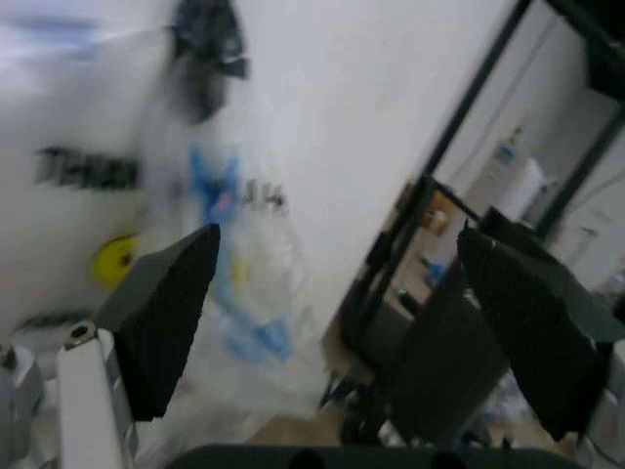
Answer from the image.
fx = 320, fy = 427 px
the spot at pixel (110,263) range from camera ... 35.7 centimetres
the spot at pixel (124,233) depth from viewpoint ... 35.7 centimetres
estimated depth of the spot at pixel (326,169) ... 54.2 centimetres
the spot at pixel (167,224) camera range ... 37.9 centimetres
